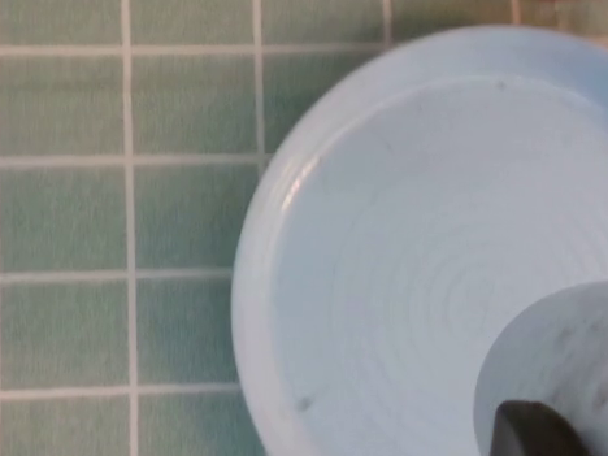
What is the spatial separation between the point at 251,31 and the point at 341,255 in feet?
0.32

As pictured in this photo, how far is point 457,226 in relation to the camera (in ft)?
1.03

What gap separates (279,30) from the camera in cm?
32.1

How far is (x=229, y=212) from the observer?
0.31 metres

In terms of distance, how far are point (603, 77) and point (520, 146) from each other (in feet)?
0.13

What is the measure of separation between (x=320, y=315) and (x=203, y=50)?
11.5 centimetres

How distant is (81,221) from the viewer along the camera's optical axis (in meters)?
0.30

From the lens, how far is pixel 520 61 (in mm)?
315

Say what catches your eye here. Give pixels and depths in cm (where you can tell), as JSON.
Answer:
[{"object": "plate", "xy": [417, 292], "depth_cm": 31.0}, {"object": "cup", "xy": [593, 354]}]

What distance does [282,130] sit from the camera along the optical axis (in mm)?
315

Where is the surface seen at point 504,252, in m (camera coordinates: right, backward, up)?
(0.078, -0.315, -0.010)

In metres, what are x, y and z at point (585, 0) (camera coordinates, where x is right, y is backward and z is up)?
(0.112, -0.330, 0.091)

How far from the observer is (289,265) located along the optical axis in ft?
1.00

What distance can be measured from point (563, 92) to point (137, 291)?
0.18 meters

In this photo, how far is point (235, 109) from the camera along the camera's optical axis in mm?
315
